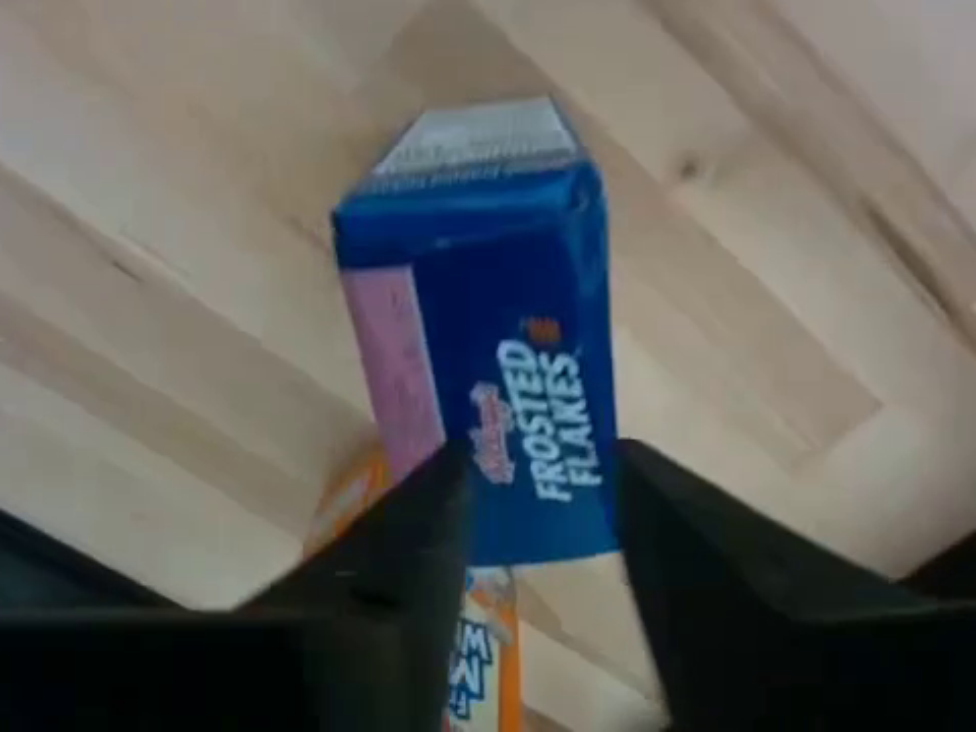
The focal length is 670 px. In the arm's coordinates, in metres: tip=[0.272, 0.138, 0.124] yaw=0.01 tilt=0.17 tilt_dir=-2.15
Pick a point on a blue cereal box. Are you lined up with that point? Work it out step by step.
Blue cereal box: at (468, 222)
Where the gripper would land: (559, 449)
Gap right in the image ≈ -0.016 m
Gap up in the image ≈ 0.038 m
Image right, in the arm's axes = (cos(yaw), sin(yaw)) = (cos(0.01), sin(0.01)) = (1.000, 0.010)
Image up, in the arm's axes = (-sin(yaw), cos(yaw)) = (-0.010, 1.000)
Move = gap right × image right + gap up × image up = -0.016 × (1.000, 0.010) + 0.038 × (-0.010, 1.000) = (-0.016, 0.038) m
Target = tip + move = (0.272, 0.138) + (-0.016, 0.038) = (0.256, 0.176) m
Distance to move = √((-0.016)² + 0.038²) = 0.041 m
Lined up (within 0.02 m)? 0.041 ≥ 0.02, so no
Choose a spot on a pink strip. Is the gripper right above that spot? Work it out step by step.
Pink strip: at (379, 291)
Where the gripper would land: (559, 449)
Gap right in the image ≈ -0.030 m
Gap up in the image ≈ 0.028 m
Image right, in the arm's axes = (cos(yaw), sin(yaw)) = (cos(0.01), sin(0.01)) = (1.000, 0.010)
Image up, in the arm's axes = (-sin(yaw), cos(yaw)) = (-0.010, 1.000)
Move = gap right × image right + gap up × image up = -0.030 × (1.000, 0.010) + 0.028 × (-0.010, 1.000) = (-0.030, 0.028) m
Target = tip + move = (0.272, 0.138) + (-0.030, 0.028) = (0.242, 0.166) m
Distance to move = √((-0.030)² + 0.028²) = 0.041 m
Lined up (within 0.02 m)? 0.041 ≥ 0.02, so no
